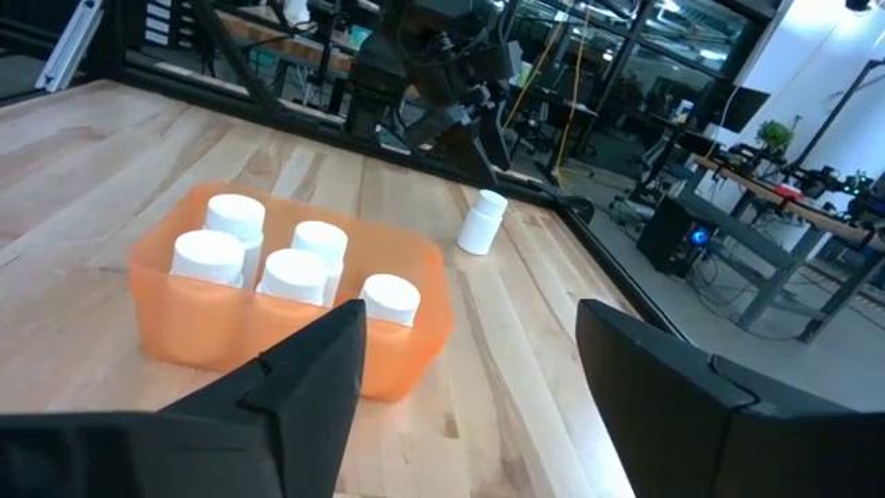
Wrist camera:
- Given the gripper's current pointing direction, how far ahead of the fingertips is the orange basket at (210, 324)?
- approx. 11.7 cm
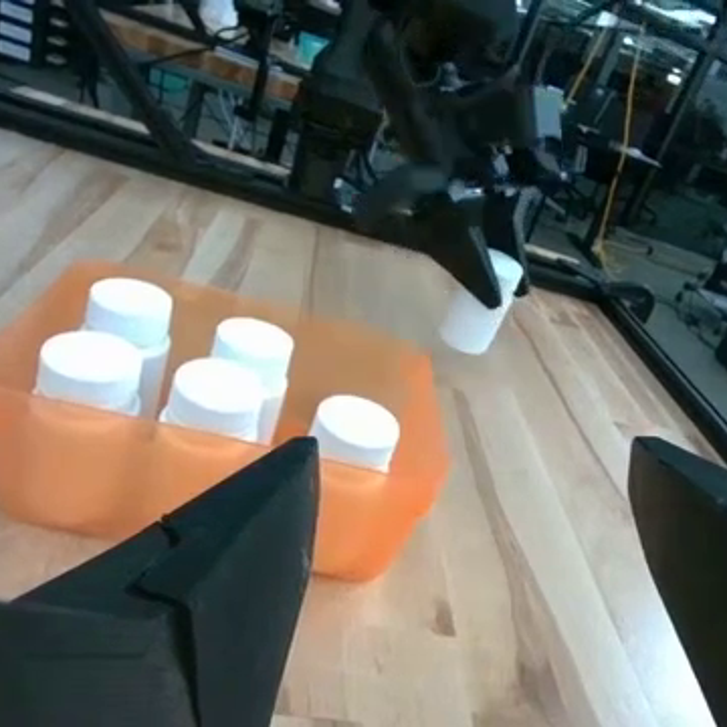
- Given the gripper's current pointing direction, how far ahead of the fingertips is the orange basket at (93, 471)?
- approx. 11.8 cm
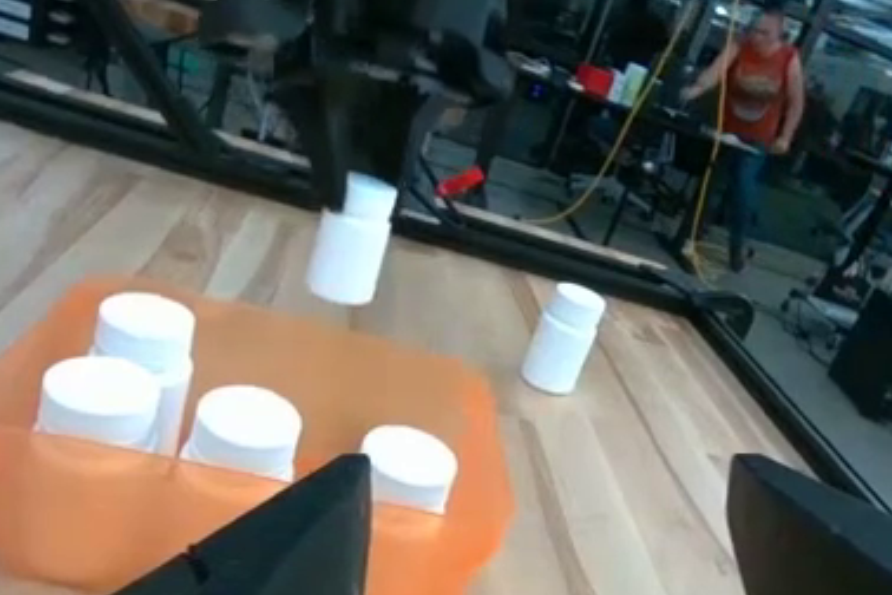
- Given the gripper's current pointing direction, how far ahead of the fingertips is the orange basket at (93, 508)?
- approx. 11.6 cm
